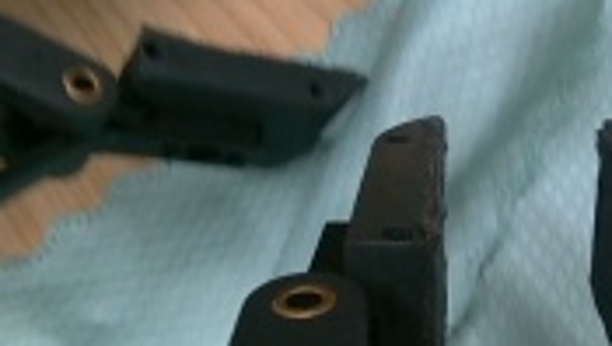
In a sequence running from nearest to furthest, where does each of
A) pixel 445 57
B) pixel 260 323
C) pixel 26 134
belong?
1. pixel 260 323
2. pixel 26 134
3. pixel 445 57

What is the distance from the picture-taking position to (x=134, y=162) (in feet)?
0.529

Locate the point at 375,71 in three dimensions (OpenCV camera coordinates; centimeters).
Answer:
(1.4, -1.9, 14.6)

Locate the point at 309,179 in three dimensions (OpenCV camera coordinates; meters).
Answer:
(0.001, 0.001, 0.149)

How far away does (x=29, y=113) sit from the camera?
0.365ft

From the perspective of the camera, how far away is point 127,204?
15.7cm

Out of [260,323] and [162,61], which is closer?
[260,323]

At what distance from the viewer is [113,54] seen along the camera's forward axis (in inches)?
6.87

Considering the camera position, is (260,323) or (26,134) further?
(26,134)

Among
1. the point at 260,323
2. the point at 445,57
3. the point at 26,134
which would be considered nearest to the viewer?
the point at 260,323

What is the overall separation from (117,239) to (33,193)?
0.072ft

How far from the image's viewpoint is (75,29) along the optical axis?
7.08 inches

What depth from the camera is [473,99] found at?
13.7 centimetres

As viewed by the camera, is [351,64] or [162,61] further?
[351,64]

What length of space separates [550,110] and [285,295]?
8.9 centimetres

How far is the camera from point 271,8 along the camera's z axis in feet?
0.555

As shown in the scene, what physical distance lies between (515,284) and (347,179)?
0.120 ft

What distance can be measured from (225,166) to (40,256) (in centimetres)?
4.2

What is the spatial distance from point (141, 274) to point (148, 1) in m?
0.064

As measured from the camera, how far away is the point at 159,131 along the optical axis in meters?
0.129

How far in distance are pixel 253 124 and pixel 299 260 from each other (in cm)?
2.5

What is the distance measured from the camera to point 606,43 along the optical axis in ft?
0.475

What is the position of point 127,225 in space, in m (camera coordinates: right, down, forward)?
(-0.033, 0.010, 0.155)
